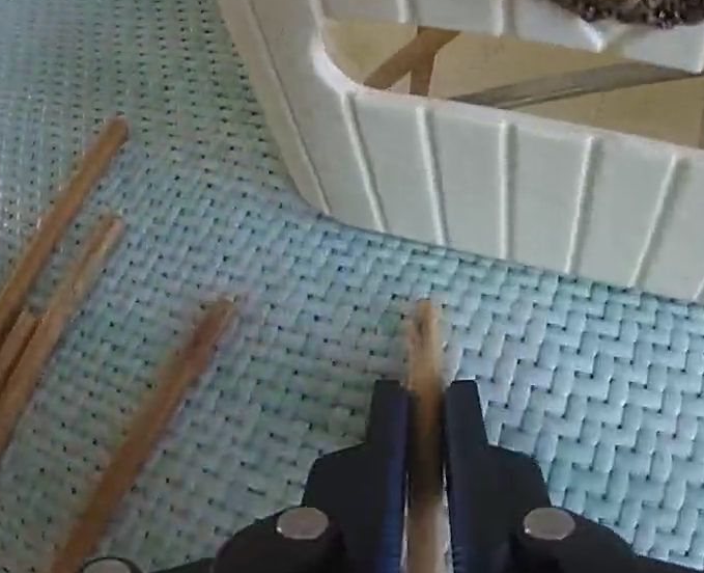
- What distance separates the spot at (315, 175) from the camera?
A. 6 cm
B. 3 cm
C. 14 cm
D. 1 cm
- C.
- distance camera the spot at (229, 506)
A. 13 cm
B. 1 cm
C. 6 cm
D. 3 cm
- A.
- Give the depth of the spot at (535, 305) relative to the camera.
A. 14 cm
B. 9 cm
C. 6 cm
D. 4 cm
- A.
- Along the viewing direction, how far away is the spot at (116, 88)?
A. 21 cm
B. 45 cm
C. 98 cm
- A.
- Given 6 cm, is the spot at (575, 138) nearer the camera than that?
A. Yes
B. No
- B.
